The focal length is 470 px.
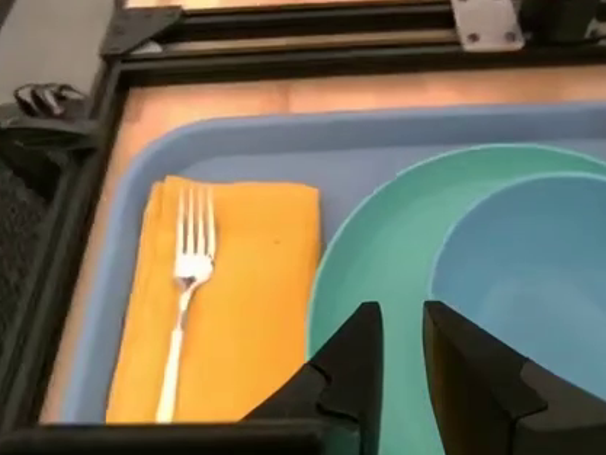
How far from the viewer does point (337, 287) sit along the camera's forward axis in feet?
0.891

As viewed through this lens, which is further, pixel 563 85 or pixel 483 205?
pixel 563 85

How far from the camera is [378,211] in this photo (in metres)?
0.288

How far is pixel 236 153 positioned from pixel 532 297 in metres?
0.224

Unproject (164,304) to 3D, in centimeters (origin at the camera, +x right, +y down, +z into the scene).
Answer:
(-8.2, 4.7, 29.4)

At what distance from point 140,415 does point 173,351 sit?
3.7 cm

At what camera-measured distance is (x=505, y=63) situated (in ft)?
1.220

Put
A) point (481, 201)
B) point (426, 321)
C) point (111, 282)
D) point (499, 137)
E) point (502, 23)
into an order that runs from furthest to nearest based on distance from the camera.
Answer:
point (502, 23) > point (499, 137) > point (111, 282) > point (481, 201) > point (426, 321)

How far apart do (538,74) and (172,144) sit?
0.294m

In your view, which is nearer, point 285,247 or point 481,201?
point 481,201

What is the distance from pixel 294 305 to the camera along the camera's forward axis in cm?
28.3

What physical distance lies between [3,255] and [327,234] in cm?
54.6

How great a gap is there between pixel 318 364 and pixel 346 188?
26.4cm

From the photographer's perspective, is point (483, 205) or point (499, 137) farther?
point (499, 137)

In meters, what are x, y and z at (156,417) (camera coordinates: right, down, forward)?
(-0.078, 0.102, 0.259)

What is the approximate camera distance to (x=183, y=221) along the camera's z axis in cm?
31.6

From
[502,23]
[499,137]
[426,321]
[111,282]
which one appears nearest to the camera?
[426,321]

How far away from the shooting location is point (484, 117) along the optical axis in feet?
1.071

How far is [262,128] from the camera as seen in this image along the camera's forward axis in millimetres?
342

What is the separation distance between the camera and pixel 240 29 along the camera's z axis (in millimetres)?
407

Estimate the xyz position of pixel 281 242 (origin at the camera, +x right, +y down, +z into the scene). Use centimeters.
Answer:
(-1.3, 0.9, 30.6)

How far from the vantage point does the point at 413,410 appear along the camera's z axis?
245mm

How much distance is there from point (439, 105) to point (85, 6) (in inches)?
72.88
